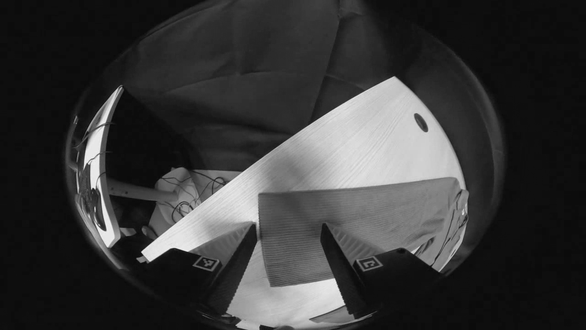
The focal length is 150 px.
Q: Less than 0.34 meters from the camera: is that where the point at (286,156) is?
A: Yes
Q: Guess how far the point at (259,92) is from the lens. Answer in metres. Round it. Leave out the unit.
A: 0.45
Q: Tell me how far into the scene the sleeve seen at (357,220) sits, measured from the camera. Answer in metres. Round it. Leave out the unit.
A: 0.15
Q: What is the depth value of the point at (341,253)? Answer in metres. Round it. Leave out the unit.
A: 0.09
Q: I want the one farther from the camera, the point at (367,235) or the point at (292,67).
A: point at (292,67)
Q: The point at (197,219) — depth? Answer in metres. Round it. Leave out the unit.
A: 0.12
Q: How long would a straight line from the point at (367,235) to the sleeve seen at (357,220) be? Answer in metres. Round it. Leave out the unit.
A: 0.03
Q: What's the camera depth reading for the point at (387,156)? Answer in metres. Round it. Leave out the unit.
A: 0.18
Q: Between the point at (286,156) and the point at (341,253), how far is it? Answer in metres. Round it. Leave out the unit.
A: 0.12
